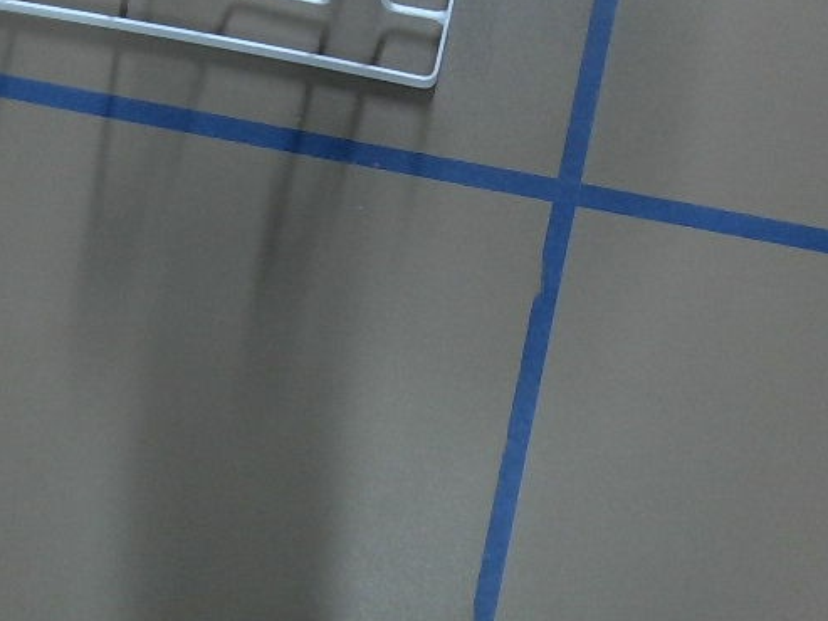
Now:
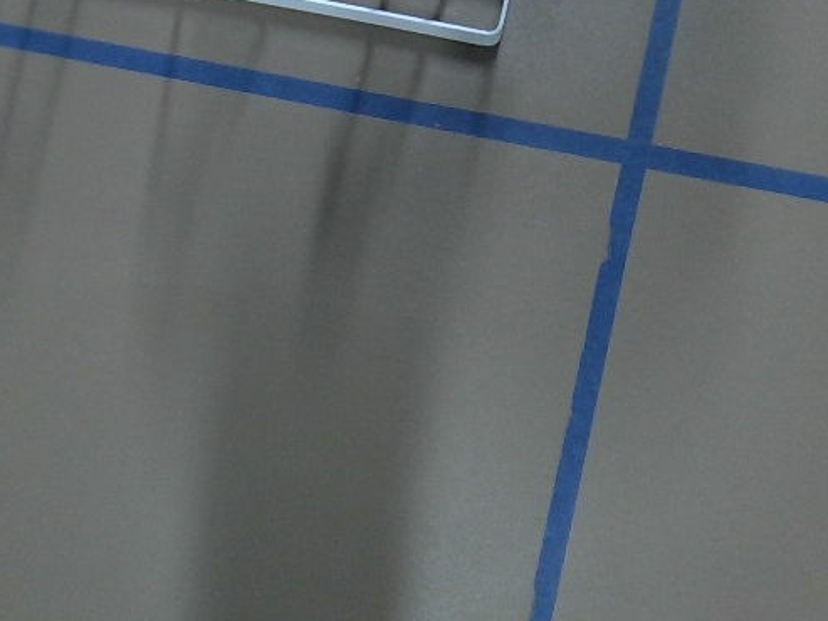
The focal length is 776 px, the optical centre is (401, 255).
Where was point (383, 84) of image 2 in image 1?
[323, 124]
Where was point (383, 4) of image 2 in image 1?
[321, 46]
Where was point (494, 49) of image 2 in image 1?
[430, 91]
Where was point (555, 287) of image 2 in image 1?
[491, 321]
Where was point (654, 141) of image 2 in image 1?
[583, 180]
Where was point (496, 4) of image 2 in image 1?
[432, 48]
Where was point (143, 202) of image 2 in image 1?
[84, 242]
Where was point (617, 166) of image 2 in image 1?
[548, 204]
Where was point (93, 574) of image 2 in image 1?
[41, 612]
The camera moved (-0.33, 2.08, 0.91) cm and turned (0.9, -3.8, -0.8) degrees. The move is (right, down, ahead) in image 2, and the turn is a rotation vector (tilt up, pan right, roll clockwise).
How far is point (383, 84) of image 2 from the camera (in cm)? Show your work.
Same point in image 1: (323, 124)
Lens distortion: small
Corrected for the turn = (323, 124) rotated by (-0.9, 3.8, 0.8) degrees = (377, 136)
Disparity in y = 136 − 84 = 52 px
Pixels from centre = 136 − 255 = -119 px
Depth = (focal length × move down − pixels from centre × move ahead) ÷ disparity = (776 × 2.08 − (-119) × 0.91) ÷ 52 = (1614.08 − (-108.29)) ÷ 52 = 1722.37 ÷ 52 = 33.1 cm
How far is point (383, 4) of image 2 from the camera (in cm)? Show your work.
Same point in image 1: (321, 46)
Lens distortion: small
Corrected for the turn = (321, 46) rotated by (-0.9, 3.8, 0.8) degrees = (376, 59)
Disparity in y = 59 − 4 = 55 px
Pixels from centre = 59 − 255 = -196 px
Depth = (focal length × move down − pixels from centre × move ahead) ÷ disparity = (776 × 2.08 − (-196) × 0.91) ÷ 55 = (1614.08 − (-178.36)) ÷ 55 = 1792.44 ÷ 55 = 32.6 cm
